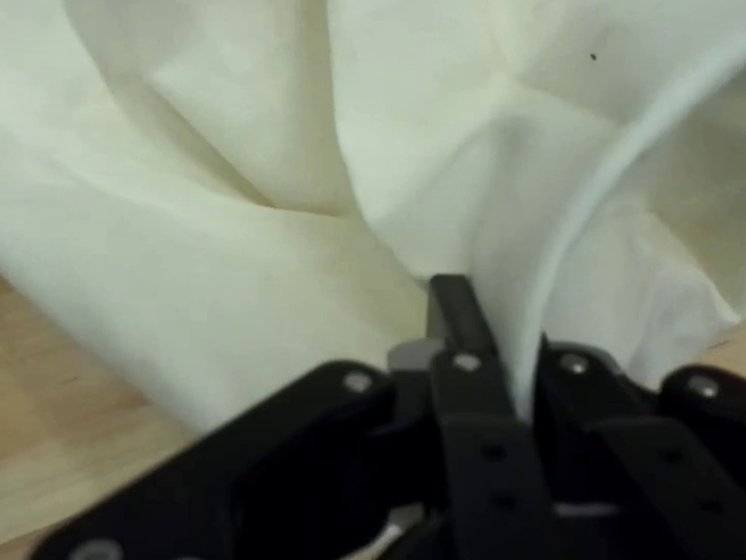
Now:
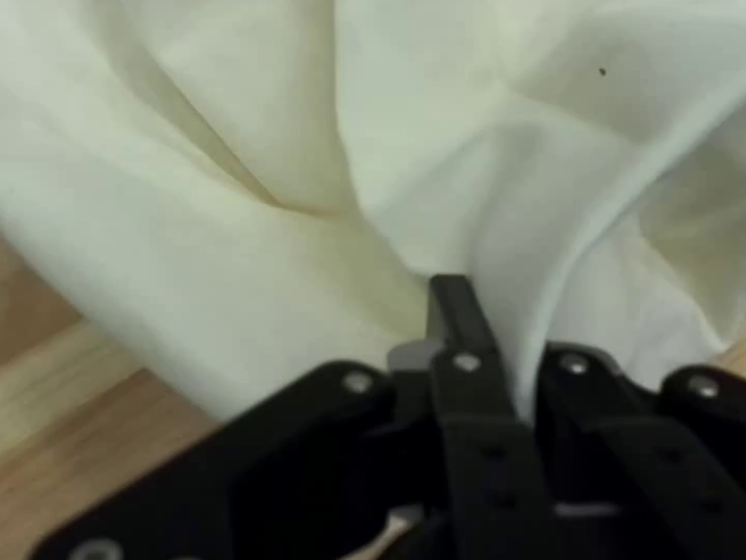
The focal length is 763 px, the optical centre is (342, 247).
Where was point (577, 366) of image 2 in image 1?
on the gripper
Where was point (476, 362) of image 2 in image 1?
on the gripper
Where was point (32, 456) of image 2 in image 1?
out of view
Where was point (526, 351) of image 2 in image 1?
on the gripper
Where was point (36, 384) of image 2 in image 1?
out of view
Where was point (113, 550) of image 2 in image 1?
on the gripper
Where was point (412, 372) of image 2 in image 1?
on the gripper
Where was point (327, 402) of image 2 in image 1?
on the gripper
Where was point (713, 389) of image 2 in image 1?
on the gripper
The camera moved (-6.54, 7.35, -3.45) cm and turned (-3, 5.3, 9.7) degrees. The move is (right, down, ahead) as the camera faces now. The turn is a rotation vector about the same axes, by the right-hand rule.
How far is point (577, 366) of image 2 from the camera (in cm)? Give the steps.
Match in image 1: it moves with the camera, so can't triangulate
Depth ≈ 12.6 cm
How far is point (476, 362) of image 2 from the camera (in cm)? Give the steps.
Match in image 1: it moves with the camera, so can't triangulate
Depth ≈ 12.6 cm
